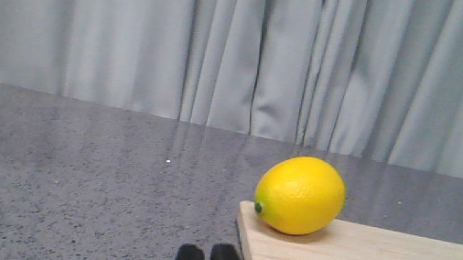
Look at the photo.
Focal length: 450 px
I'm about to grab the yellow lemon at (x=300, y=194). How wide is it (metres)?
0.077 m

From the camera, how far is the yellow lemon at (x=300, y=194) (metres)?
0.371 m

